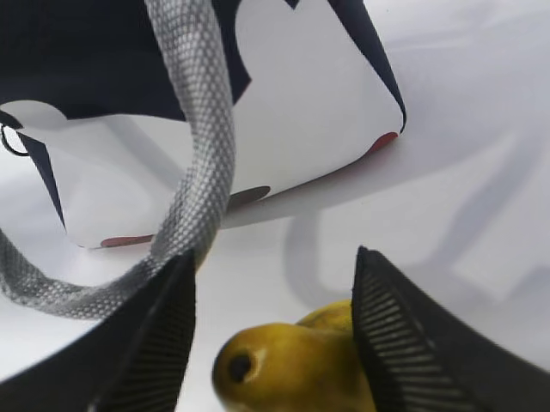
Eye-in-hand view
1. which direction should the robot hand go, and how much, to face the pear near (x=301, y=366) straight on
(Unit: cm) Answer in a sentence.
Shift 0.6 cm right and 0.6 cm down.
2. Is the gripper going to be short of the bag near (x=88, y=100) even after moving 20 cm in the direction it points? True or false?
False.
3. how far is the bag near (x=88, y=100) off the gripper line vertically in the hand cam
(Unit: cm) Answer in a sentence.
That's 3.4 cm up, gripper frame.
4. Before grasping the bag near (x=88, y=100), should you move the gripper right? True or false?
False.
